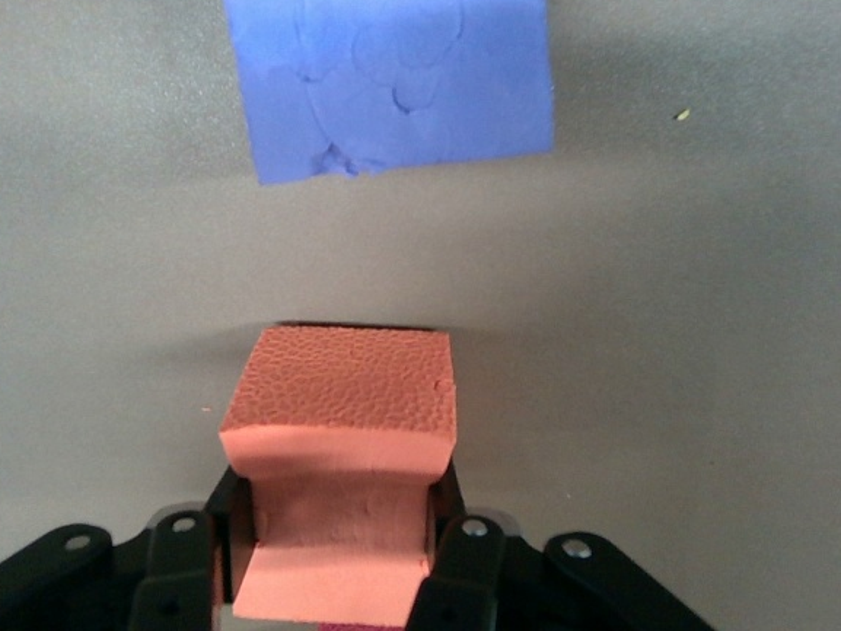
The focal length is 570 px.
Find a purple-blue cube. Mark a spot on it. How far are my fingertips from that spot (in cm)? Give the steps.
Where the fingertips would meet: at (343, 501), depth: about 16.4 cm
Purple-blue cube: at (389, 47), depth: about 10.9 cm
Forward = object depth - fingertip depth = 10.9 - 16.4 = -5.5 cm
Right of the fingertips: about 1.2 cm
Down from the fingertips: about -10.9 cm
Total distance = sqrt(forward^2 + right^2 + down^2) = sqrt((-5.5)^2 + 1.2^2 + (-10.9)^2) = 12.3 cm
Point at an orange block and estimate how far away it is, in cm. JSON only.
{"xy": [341, 398], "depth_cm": 14.4}
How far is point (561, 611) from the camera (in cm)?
10.3
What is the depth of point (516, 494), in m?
0.211
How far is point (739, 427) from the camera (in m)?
0.197
